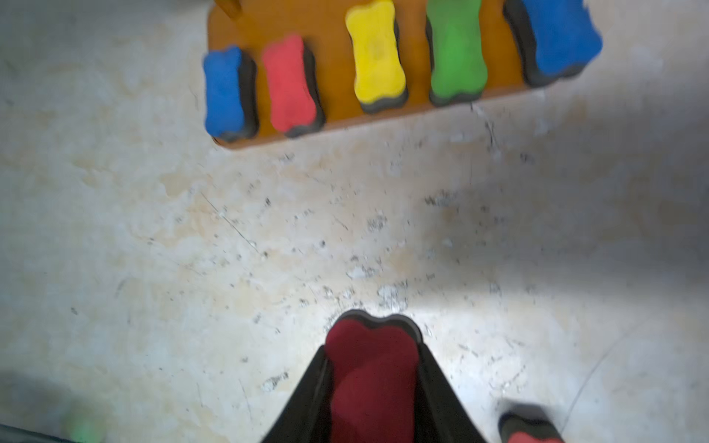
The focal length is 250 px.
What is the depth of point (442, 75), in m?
0.168
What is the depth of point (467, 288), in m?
0.183
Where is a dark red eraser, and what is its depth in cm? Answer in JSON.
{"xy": [289, 60], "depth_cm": 19.4}
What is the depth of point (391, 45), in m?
0.179
